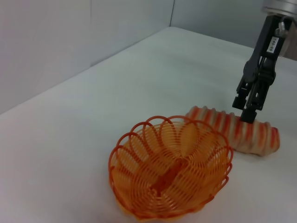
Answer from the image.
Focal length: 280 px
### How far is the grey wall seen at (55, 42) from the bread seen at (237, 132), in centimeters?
Best guess: 33cm.

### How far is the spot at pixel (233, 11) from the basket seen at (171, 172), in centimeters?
Best guess: 59cm.

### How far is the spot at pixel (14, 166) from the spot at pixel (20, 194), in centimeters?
Best guess: 5cm.

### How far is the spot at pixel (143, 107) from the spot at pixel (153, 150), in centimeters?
Best guess: 13cm.

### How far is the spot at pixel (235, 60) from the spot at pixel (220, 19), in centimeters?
Best guess: 16cm.

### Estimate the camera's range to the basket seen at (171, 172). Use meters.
0.36m from the camera.

